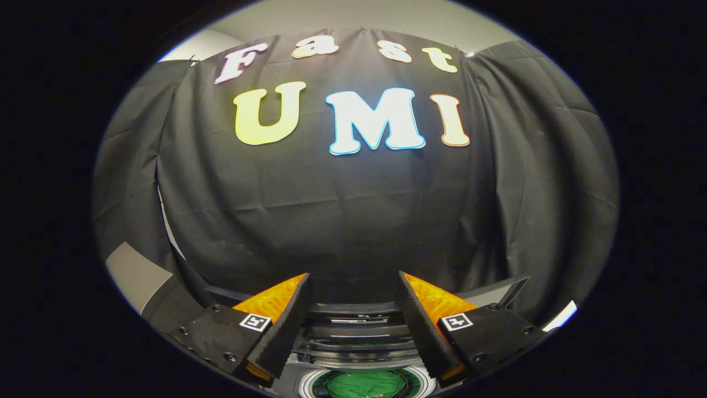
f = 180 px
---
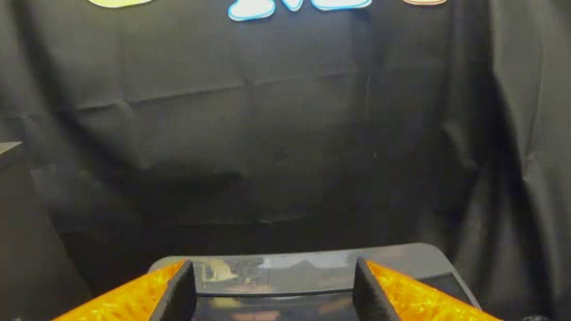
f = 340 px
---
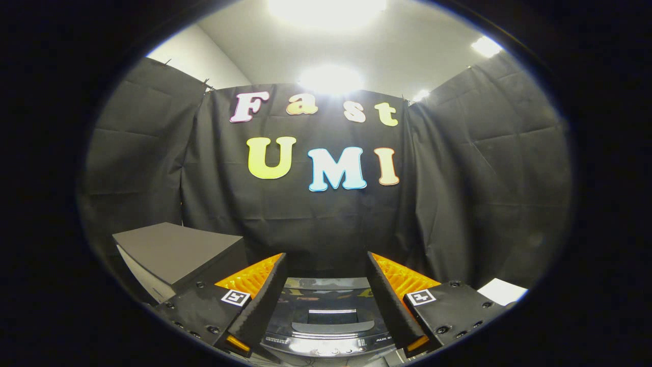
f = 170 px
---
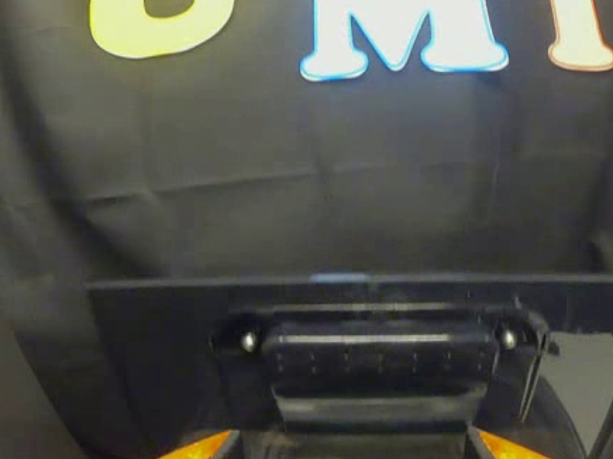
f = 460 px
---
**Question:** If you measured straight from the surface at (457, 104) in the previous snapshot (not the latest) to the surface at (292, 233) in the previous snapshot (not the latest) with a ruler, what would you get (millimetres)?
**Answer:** 1433 millimeters

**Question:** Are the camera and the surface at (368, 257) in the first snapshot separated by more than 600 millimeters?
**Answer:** Yes

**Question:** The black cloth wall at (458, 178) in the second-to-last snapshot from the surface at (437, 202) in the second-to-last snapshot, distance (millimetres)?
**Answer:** 229 millimeters

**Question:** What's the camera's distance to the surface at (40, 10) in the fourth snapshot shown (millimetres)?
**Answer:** 711 millimeters

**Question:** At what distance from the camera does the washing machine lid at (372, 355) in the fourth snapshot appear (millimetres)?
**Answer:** 223 millimeters

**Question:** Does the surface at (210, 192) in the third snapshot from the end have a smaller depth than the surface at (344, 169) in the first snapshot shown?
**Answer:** No

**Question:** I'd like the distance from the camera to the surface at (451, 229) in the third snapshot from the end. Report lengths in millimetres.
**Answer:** 1103 millimeters

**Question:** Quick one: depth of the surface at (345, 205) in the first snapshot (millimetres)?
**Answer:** 687 millimeters

